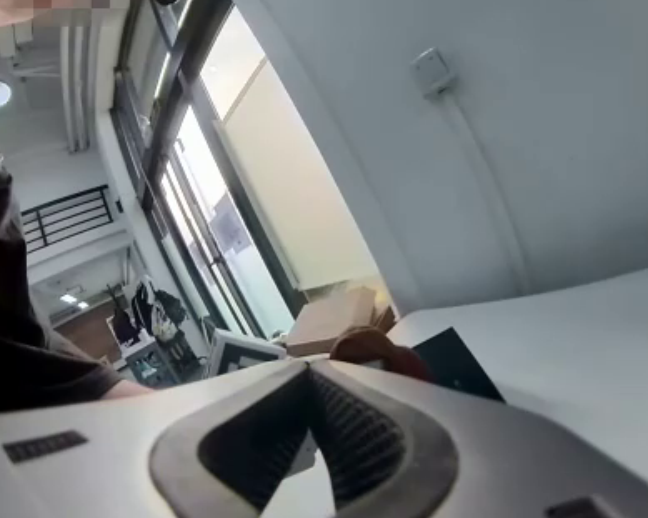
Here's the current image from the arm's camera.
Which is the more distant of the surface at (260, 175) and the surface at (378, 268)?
the surface at (260, 175)
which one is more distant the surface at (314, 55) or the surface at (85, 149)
the surface at (85, 149)
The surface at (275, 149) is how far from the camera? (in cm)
about 123.1 centimeters
